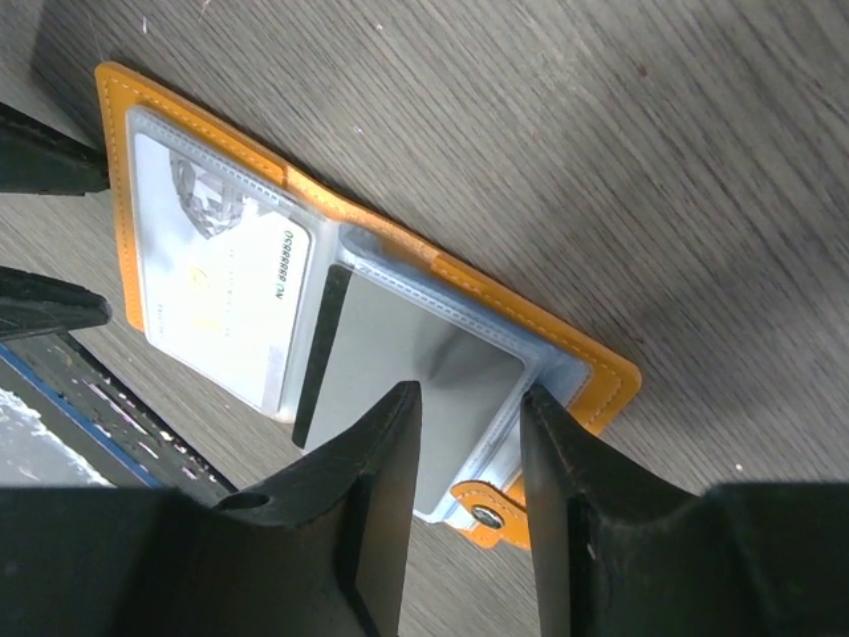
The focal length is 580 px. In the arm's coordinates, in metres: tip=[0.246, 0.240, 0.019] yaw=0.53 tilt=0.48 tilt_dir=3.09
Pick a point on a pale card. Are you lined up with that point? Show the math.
Pale card: pixel (222, 299)
Where the gripper would land: (471, 387)
Gap right in the picture ≈ -0.082 m
Gap up in the picture ≈ 0.007 m
Picture right, in the arm's axes = (cos(yaw), sin(yaw)) = (cos(0.53), sin(0.53)) = (0.863, 0.506)
Picture up, in the arm's axes = (-sin(yaw), cos(yaw)) = (-0.506, 0.863)
Move = gap right · picture right + gap up · picture up = -0.082 · (0.863, 0.506) + 0.007 · (-0.506, 0.863) = (-0.074, -0.035) m
New position = tip + move = (0.246, 0.240) + (-0.074, -0.035) = (0.172, 0.205) m
Length of the move = √((-0.074)² + (-0.035)²) = 0.082 m
Lined up (within 0.02 m)? 0.082 ≥ 0.02, so no
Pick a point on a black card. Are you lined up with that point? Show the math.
Black card: pixel (402, 345)
Where the gripper would land: (471, 387)
Gap right in the picture ≈ -0.019 m
Gap up in the picture ≈ 0.009 m
Picture right, in the arm's axes = (cos(yaw), sin(yaw)) = (cos(0.53), sin(0.53)) = (0.863, 0.506)
Picture up, in the arm's axes = (-sin(yaw), cos(yaw)) = (-0.506, 0.863)
Move = gap right · picture right + gap up · picture up = -0.019 · (0.863, 0.506) + 0.009 · (-0.506, 0.863) = (-0.021, -0.002) m
New position = tip + move = (0.246, 0.240) + (-0.021, -0.002) = (0.225, 0.238) m
Length of the move = √((-0.021)² + (-0.002)²) = 0.021 m
Lined up (within 0.02 m)? 0.021 ≥ 0.02, so no
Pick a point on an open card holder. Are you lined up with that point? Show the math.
Open card holder: pixel (480, 296)
Where the gripper would land: (471, 387)
Gap right in the picture ≈ 0.000 m
Gap up in the picture ≈ 0.026 m
Picture right, in the arm's axes = (cos(yaw), sin(yaw)) = (cos(0.53), sin(0.53)) = (0.863, 0.506)
Picture up, in the arm's axes = (-sin(yaw), cos(yaw)) = (-0.506, 0.863)
Move = gap right · picture right + gap up · picture up = 0.000 · (0.863, 0.506) + 0.026 · (-0.506, 0.863) = (-0.013, 0.022) m
New position = tip + move = (0.246, 0.240) + (-0.013, 0.022) = (0.233, 0.262) m
Length of the move = √((-0.013)² + 0.022²) = 0.026 m
Lined up (within 0.02 m)? 0.026 ≥ 0.02, so no
